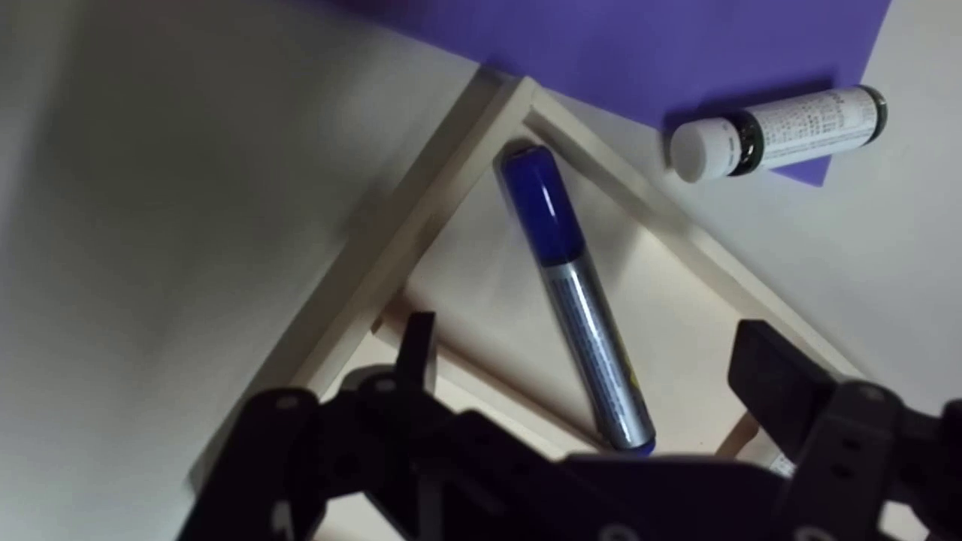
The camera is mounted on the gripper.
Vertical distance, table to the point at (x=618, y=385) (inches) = 0.7
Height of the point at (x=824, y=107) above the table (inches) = 0.9
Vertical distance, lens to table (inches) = 7.4
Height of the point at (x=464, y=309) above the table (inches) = 0.0
